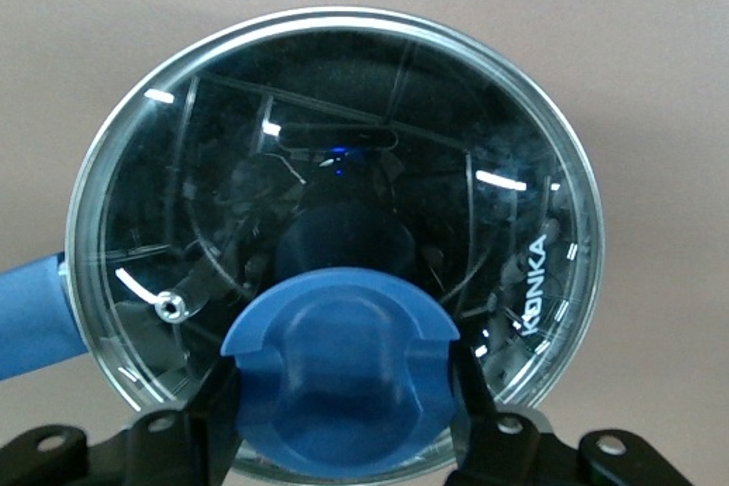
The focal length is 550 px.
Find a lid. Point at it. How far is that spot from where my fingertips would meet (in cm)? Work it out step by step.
Where the fingertips would meet: at (350, 371), depth ≈ 16.4 cm
Lid: at (300, 123), depth ≈ 17.9 cm
Ahead = object depth - fingertip depth = 17.9 - 16.4 = 1.5 cm
Right of the fingertips ≈ -1.7 cm
Down from the fingertips ≈ -7.6 cm
Total distance = √(ahead² + right² + down²) = √(1.5² + (-1.7)² + (-7.6)²) = 7.9 cm
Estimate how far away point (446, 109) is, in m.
0.179
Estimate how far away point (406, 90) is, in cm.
17.8
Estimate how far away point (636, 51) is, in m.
0.256
